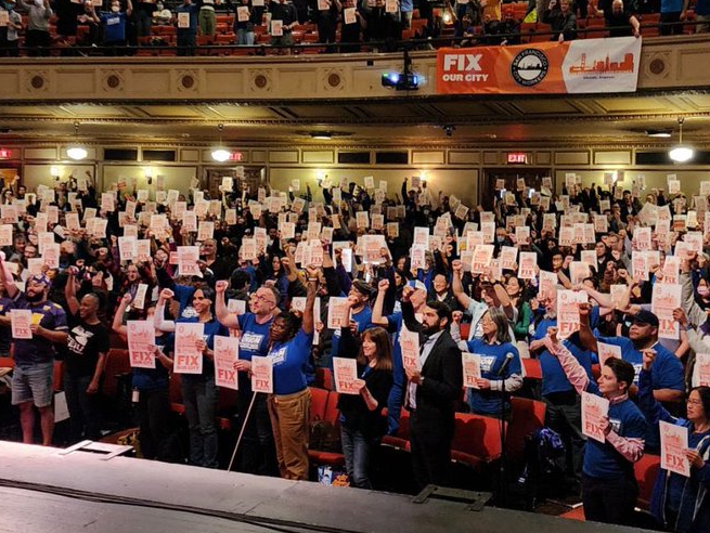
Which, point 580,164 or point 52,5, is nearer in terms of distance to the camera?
point 52,5

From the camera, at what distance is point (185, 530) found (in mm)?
4828

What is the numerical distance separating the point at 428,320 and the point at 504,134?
1209 centimetres

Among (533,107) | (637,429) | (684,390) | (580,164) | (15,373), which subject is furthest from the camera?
(580,164)

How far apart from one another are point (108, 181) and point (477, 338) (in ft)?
56.6

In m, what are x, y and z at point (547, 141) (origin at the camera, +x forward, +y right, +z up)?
(17.92, 4.17, 2.72)

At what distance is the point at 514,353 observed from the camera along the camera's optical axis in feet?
19.8

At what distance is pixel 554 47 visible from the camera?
38.3 feet

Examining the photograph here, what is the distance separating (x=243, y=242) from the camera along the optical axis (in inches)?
420

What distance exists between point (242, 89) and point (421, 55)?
3163 millimetres

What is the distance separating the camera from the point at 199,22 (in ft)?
47.2

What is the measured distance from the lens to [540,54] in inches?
464

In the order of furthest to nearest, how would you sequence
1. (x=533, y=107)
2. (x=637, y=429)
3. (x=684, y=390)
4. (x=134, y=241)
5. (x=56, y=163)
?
(x=56, y=163), (x=533, y=107), (x=134, y=241), (x=684, y=390), (x=637, y=429)

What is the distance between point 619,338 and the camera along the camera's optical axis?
20.3ft

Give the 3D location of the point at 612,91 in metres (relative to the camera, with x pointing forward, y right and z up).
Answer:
(11.52, 3.61, 2.45)

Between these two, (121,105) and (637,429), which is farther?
(121,105)

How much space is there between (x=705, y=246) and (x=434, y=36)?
202 inches

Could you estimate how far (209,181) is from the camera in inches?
819

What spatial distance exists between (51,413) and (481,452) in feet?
12.2

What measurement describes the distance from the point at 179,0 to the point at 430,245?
26.3 feet

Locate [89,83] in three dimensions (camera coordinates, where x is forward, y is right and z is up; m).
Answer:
(14.50, -4.67, 3.22)

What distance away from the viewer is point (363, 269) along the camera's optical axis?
9.83m

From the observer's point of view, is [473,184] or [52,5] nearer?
[52,5]
